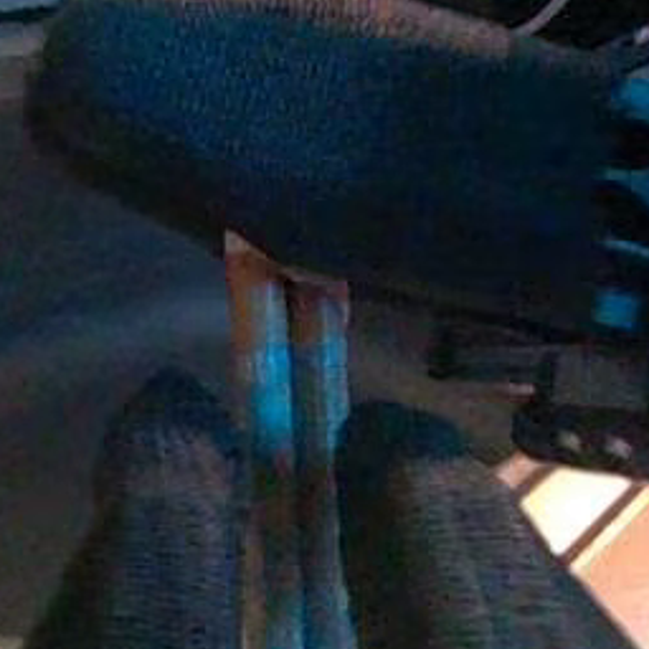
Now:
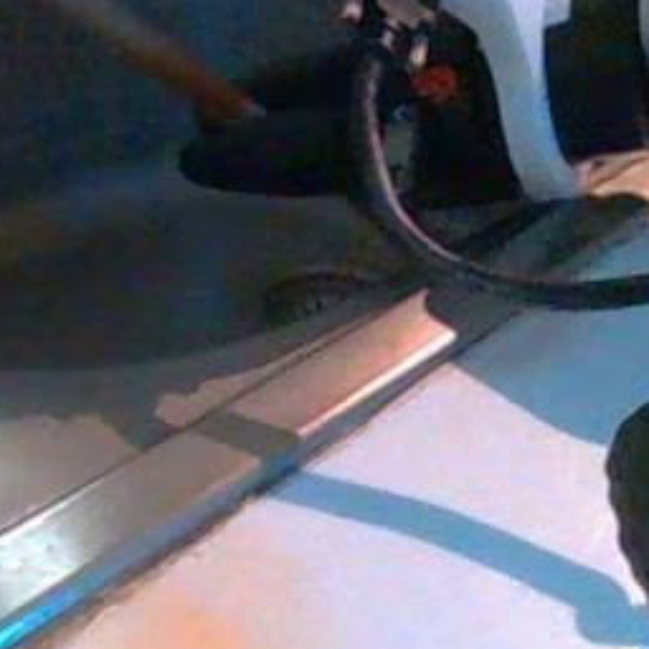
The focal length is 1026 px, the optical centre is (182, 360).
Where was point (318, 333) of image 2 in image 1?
hidden
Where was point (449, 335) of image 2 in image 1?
hidden
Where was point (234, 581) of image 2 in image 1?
out of view
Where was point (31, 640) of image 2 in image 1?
out of view
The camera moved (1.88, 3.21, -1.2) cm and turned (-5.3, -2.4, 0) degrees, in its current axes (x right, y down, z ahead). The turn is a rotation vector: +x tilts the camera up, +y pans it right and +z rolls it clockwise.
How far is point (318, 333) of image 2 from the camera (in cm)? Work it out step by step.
Same point in image 1: hidden, so can't triangulate
Depth ≈ 22.2 cm
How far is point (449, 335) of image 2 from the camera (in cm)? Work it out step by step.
Same point in image 1: hidden, so can't triangulate
Depth ≈ 21.9 cm
